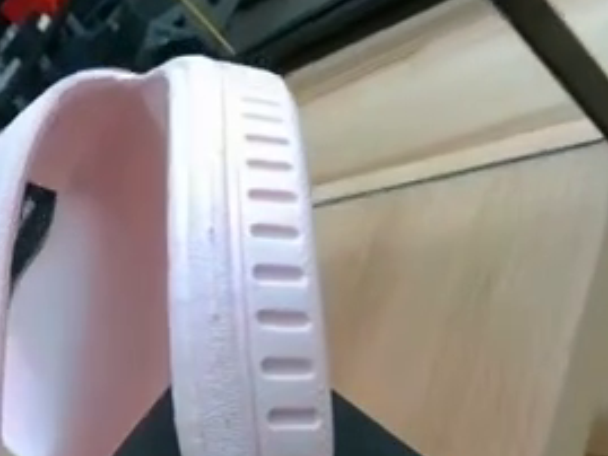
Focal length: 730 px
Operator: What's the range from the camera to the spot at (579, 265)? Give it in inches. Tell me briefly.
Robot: Along the camera's viewing axis, the spot at (579, 265) is 6.5 in out.
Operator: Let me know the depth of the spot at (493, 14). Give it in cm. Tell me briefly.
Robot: The depth of the spot at (493, 14) is 33.3 cm.
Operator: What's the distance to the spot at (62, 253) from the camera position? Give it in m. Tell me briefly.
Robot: The spot at (62, 253) sits 0.161 m from the camera.
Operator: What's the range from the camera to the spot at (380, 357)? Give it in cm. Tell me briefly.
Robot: Relative to the camera, the spot at (380, 357) sits at a depth of 19.0 cm.
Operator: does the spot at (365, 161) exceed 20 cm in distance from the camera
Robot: Yep
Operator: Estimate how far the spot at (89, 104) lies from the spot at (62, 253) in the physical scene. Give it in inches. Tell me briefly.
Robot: The real-world distance between the spot at (62, 253) and the spot at (89, 104) is approximately 1.8 in.
